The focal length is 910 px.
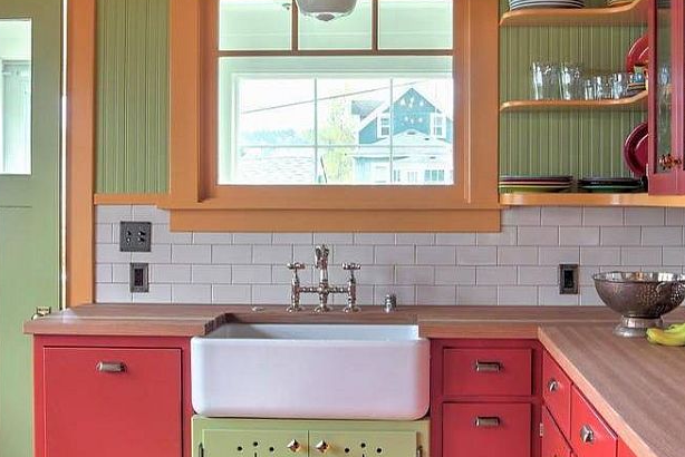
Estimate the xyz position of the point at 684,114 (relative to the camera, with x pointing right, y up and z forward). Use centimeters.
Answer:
(92, 31, 239)

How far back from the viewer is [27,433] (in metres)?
3.40

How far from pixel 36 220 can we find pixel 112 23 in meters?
0.78

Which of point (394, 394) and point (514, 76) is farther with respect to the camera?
point (514, 76)

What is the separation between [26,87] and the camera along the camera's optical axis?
11.2 feet

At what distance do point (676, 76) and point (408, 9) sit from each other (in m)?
1.20

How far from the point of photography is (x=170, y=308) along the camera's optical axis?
3.21 m

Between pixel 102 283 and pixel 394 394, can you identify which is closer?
pixel 394 394

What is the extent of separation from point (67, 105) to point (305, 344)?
1.36m

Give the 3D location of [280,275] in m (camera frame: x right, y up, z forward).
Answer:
(-0.22, -0.17, 3.36)

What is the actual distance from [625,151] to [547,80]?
365 mm

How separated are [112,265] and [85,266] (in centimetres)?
10

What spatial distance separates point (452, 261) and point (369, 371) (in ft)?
2.36

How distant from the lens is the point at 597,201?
296 cm

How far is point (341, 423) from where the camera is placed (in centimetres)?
277

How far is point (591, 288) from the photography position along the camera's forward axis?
10.8ft

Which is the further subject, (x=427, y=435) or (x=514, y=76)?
(x=514, y=76)

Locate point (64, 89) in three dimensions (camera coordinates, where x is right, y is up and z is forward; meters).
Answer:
(-1.02, 0.51, 3.37)

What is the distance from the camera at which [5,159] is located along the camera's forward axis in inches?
134

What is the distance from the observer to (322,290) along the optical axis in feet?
10.2

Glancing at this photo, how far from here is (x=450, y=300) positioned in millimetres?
3306
